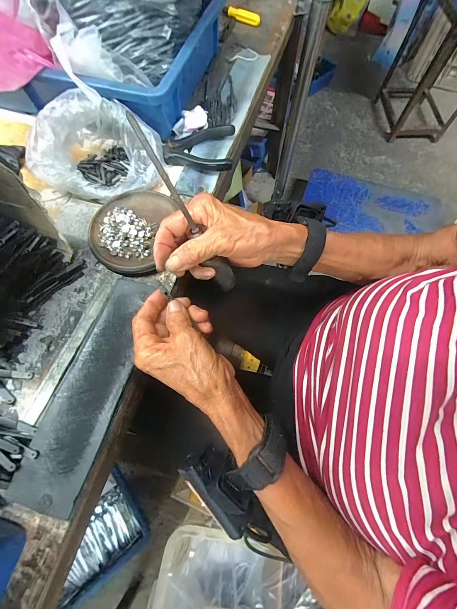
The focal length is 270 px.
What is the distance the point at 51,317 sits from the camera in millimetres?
299

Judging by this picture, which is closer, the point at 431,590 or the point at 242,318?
the point at 431,590

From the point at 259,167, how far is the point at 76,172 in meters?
1.02

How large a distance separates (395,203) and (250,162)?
595 mm

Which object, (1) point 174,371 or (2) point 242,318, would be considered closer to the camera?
(1) point 174,371

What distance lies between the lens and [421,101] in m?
1.36

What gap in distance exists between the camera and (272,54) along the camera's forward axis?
0.49 m

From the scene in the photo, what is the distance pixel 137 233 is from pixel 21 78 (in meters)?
0.24

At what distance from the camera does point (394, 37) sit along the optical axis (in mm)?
1391

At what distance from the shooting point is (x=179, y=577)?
17.06 inches

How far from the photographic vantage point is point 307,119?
135.2 centimetres

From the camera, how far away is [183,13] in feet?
1.20

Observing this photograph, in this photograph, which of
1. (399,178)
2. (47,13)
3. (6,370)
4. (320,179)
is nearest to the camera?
(6,370)

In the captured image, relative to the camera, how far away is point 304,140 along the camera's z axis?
1.32m

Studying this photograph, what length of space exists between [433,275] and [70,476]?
1.214ft

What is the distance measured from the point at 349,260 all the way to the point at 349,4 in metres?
2.17

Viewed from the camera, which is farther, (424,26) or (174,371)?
(424,26)

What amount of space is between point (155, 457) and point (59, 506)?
2.224 ft

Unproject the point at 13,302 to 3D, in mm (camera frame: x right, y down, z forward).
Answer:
(-229, -2, 291)

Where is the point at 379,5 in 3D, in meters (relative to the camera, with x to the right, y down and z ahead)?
(0.830, -1.646, 1.503)

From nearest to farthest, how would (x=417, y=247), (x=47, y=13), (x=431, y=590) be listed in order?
(x=431, y=590), (x=417, y=247), (x=47, y=13)

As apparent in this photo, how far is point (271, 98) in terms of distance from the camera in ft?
4.18

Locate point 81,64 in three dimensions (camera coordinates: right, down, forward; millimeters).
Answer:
(-178, -291, 331)
